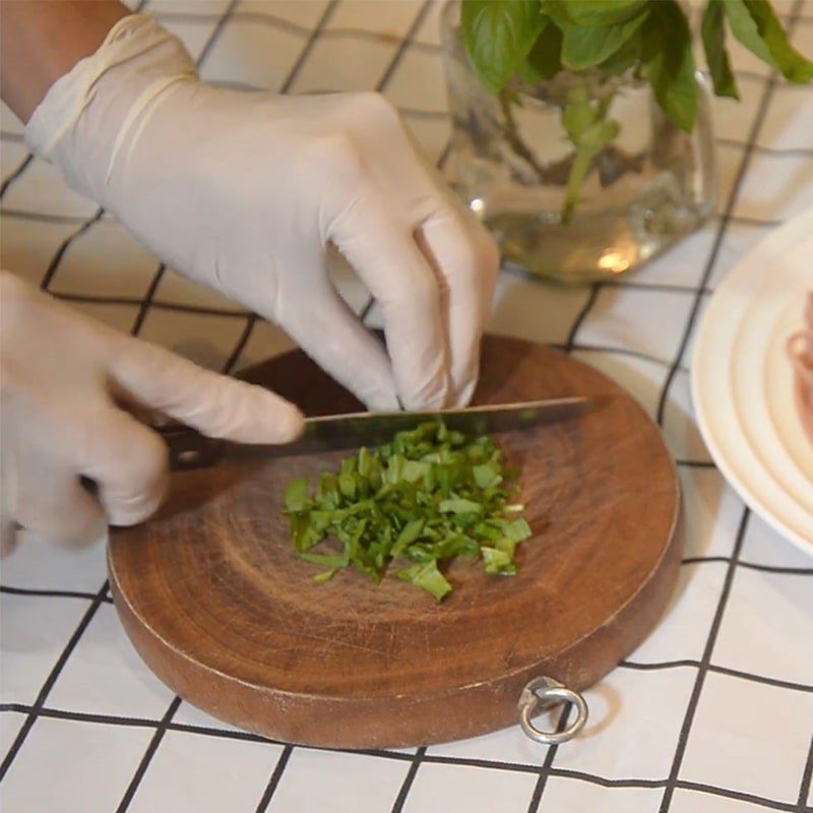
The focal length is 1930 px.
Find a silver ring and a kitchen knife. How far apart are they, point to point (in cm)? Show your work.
Silver ring: pixel (548, 699), depth ≈ 68.8 cm
Kitchen knife: pixel (364, 430), depth ≈ 76.4 cm
Gap in the image plane ≈ 11.6 cm
Depth gap = 76.4 - 68.8 = 7.6 cm
Straight-line distance = sqrt(gap in the image plane^2 + depth gap^2) = sqrt(11.6^2 + 7.6^2) = 13.9 cm
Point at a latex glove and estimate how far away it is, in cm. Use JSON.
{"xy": [283, 210], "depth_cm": 74.1}
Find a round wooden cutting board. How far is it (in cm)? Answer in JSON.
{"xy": [393, 630], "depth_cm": 70.1}
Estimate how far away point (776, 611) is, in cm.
72.0
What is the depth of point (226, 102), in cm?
76.1
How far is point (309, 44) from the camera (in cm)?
102.9
